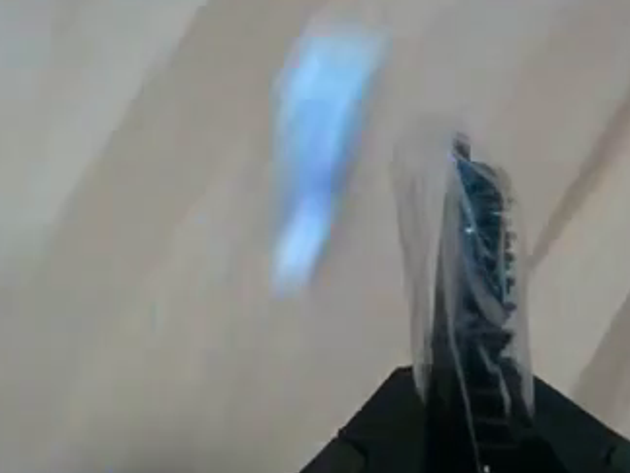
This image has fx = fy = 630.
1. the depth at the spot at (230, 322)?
I'd say 26.8 centimetres.
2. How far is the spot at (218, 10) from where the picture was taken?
That's 28.9 centimetres.
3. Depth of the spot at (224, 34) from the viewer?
The camera is 28.7 centimetres from the spot at (224, 34).
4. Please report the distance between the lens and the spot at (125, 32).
Close to 29.2 centimetres.
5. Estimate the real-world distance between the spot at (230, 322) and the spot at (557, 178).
Around 15.1 centimetres.
